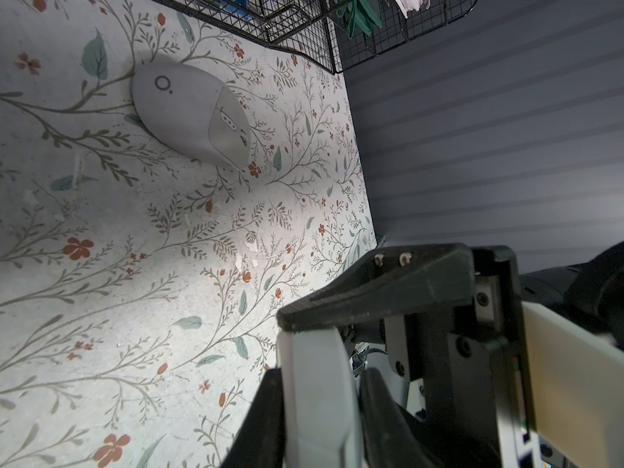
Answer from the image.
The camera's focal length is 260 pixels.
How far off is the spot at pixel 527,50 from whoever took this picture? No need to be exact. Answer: 19in.
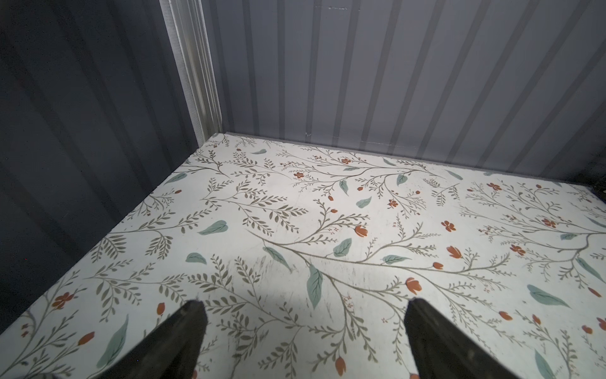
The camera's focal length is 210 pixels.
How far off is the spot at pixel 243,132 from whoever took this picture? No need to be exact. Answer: 18in.
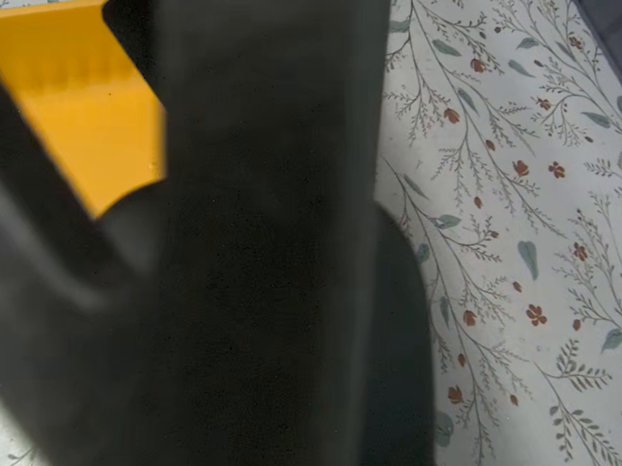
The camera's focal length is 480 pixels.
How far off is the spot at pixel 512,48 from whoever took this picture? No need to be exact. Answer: 20in.
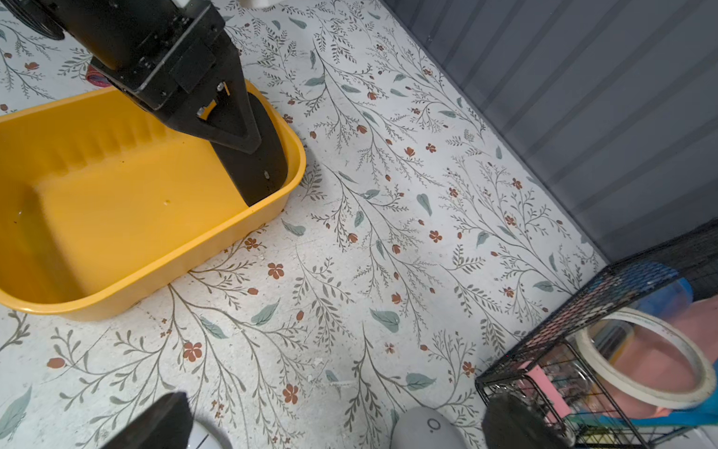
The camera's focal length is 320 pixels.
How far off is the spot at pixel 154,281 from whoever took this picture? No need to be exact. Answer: 9in.
